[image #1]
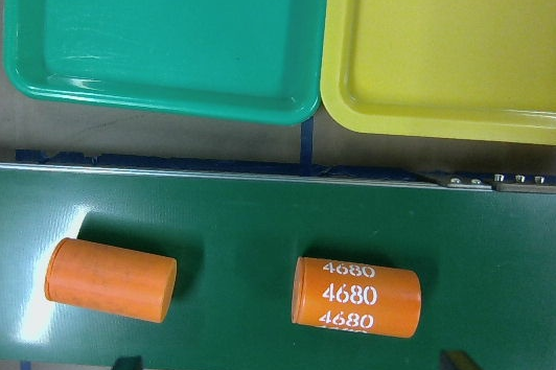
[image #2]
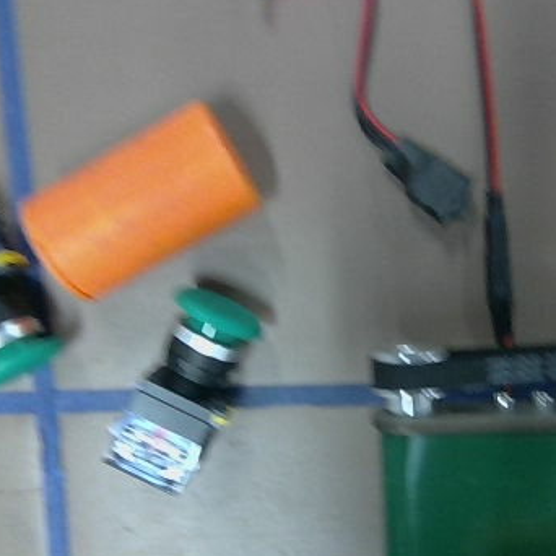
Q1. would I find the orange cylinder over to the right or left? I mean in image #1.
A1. left

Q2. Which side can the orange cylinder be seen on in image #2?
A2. left

